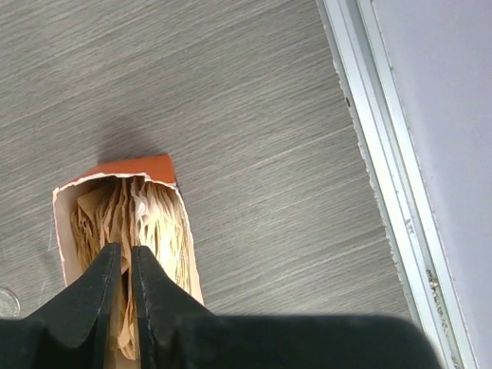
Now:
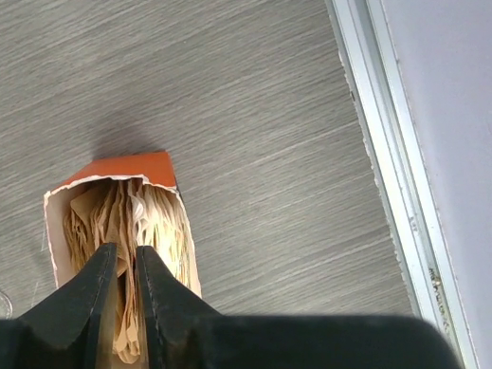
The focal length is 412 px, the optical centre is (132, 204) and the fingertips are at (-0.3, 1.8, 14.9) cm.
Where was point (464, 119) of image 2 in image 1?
[456, 124]
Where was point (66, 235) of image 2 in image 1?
[73, 230]
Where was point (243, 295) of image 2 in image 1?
[243, 294]
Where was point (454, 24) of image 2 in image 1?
[444, 33]
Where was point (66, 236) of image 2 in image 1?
[73, 231]
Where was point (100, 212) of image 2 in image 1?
[104, 213]
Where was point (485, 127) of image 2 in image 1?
[475, 130]
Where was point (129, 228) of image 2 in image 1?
[131, 227]
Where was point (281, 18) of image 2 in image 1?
[277, 28]
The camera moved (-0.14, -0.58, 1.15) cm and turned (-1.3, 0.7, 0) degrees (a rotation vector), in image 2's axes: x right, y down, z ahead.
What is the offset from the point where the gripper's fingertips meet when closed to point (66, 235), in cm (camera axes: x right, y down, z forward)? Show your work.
Same point in image 1: (73, 230)
Lens distortion: small
Without the rotation = (73, 230) rotated by (1.3, -0.7, 0) degrees = (68, 221)
Parallax in y = 221 − 235 = -14 px
Pixels from centre = 221 − 204 = 17 px
Depth = (focal length × move down − pixels from centre × move ahead) / parallax = (412 × (-0.58) − 17 × 1.15) / (-14) = (-238.96 − 19.55) / (-14) = -258.51 / (-14) = 18.5 cm
Right of the camera = (x − centre x) × depth / focal length = (66 − 132) × 18.5 / 412 = -3.0 cm
Down from the camera = (y − centre y) × depth / focal length = (235 − 204) × 18.5 / 412 = 1.4 cm
Offset = (right, down, depth) − fingertips = (-3.0, 1.4, 18.5) − (-0.3, 1.8, 14.9) = (-2.7, -0.4, 3.6) cm
Would closing now pinch that exact spot? no
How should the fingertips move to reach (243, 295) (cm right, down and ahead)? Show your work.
Same point in image 1: (243, 294)
Lens distortion: small, but there's too little parallax to triangulate reliably
Depth by eye ≈ 30.7 cm
Right of the camera = (x − centre x) × depth / focal length = (243 − 132) × 30.7 / 412 = 8.3 cm
Down from the camera = (y − centre y) × depth / focal length = (295 − 204) × 30.7 / 412 = 6.8 cm
Offset = (right, down, depth) − fingertips = (8.3, 6.8, 30.7) − (-0.3, 1.8, 14.9) = (8.6, 5.0, 15.8) cm
Would closing now pinch that exact spot? no
